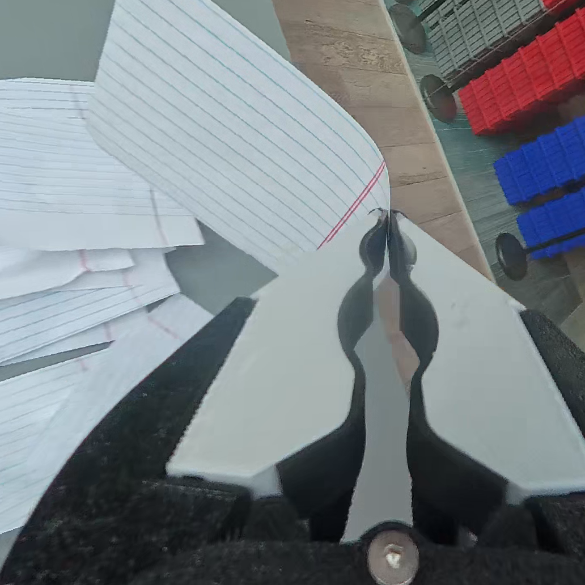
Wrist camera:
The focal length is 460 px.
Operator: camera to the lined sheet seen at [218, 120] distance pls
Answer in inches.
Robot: 5.9 inches.
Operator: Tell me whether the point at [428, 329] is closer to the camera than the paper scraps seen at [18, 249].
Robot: Yes.
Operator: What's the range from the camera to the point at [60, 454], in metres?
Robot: 0.287 metres.
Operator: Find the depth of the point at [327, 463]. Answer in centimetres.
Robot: 7.2 centimetres.
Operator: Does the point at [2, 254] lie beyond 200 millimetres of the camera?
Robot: Yes.
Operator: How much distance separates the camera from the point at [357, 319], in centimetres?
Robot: 10.5 centimetres.
